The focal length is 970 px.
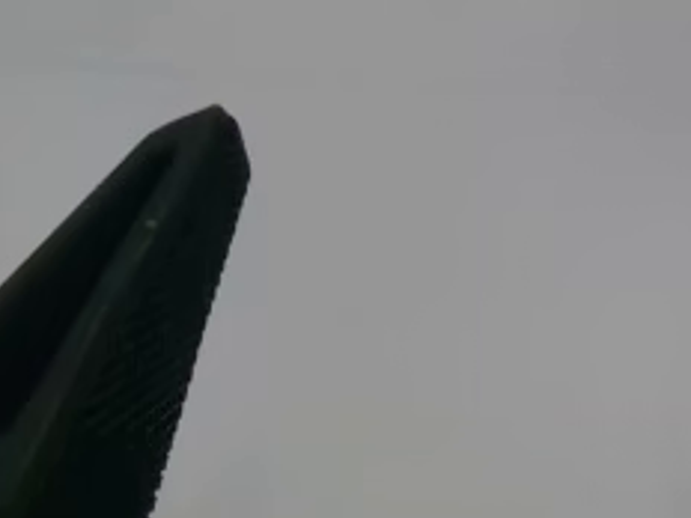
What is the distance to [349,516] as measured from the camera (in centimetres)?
24.0

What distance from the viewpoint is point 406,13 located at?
1.222 ft

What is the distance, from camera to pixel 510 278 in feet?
0.93

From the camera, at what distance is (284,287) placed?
287 millimetres

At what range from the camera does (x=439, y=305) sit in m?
0.28

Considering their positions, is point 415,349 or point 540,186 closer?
point 415,349

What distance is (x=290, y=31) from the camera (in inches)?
14.45

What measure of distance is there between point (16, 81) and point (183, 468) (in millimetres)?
167

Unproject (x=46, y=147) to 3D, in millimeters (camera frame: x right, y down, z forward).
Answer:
(-92, -36, 330)

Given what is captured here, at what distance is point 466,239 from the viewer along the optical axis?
29.5 centimetres

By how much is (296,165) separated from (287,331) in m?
0.07

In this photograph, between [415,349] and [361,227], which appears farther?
[361,227]

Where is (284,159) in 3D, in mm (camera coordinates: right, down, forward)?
(-18, -33, 322)

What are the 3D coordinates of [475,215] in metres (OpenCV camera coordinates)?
(0.041, -0.013, 0.301)

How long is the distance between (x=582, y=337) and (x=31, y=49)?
221mm

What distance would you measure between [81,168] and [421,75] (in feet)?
0.38

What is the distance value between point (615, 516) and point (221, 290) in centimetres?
12.5

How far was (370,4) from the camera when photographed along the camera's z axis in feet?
1.24

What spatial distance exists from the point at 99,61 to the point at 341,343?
0.15 m

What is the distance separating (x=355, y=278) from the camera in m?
0.29
